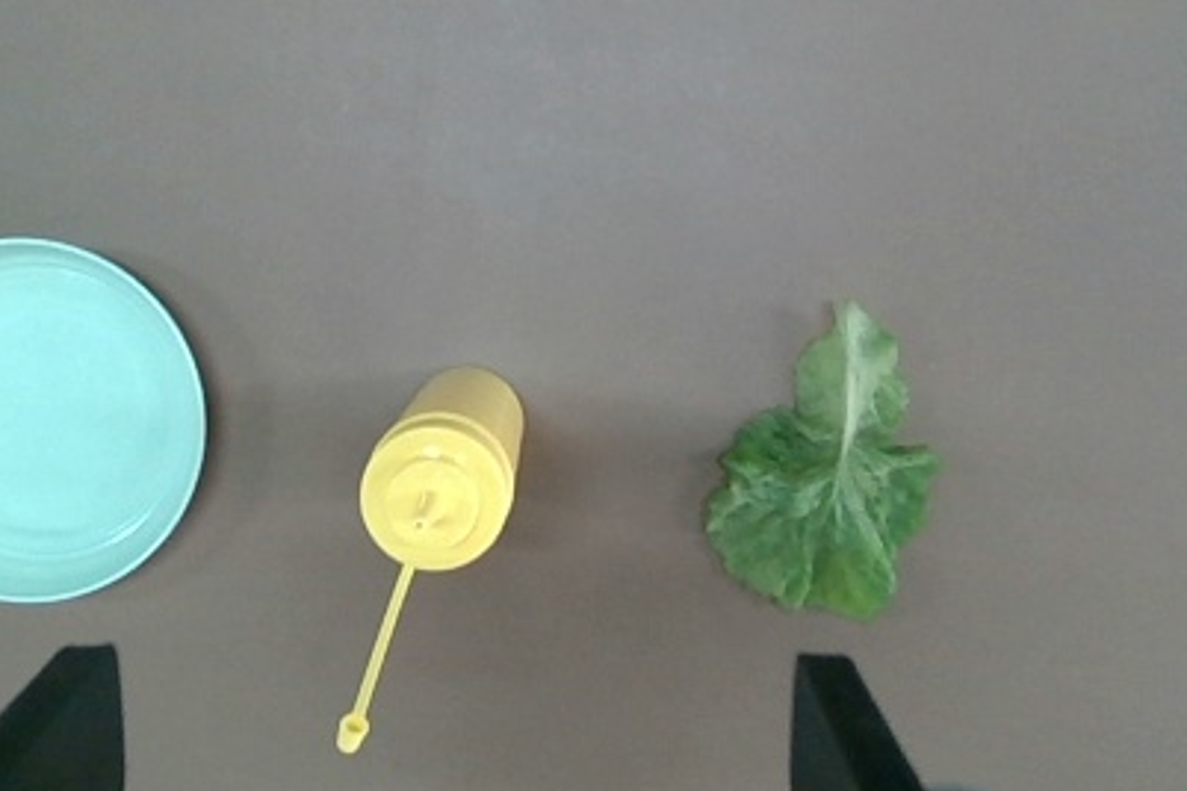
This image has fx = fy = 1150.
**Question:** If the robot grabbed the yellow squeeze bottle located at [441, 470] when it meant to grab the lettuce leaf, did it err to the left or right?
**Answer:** left

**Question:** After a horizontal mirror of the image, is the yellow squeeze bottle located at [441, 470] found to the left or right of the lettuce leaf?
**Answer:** right

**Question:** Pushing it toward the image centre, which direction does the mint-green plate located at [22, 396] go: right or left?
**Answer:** right

